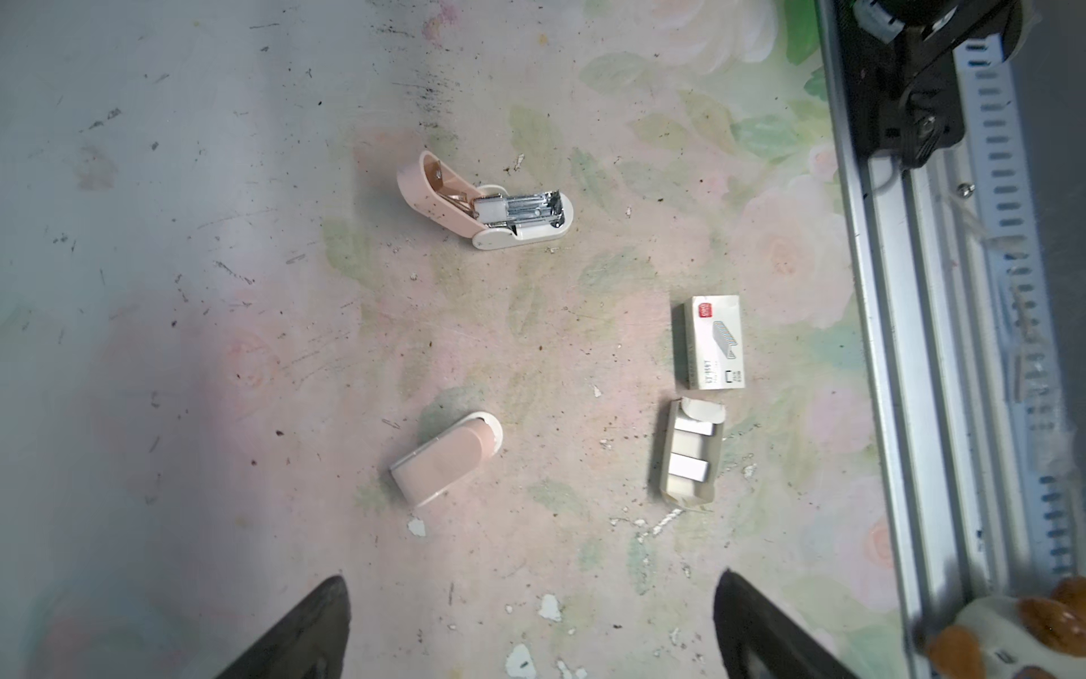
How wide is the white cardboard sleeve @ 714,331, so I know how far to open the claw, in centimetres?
I'd put it at 3.4 centimetres.
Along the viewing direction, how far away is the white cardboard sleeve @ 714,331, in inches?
It's about 9.2 inches away.
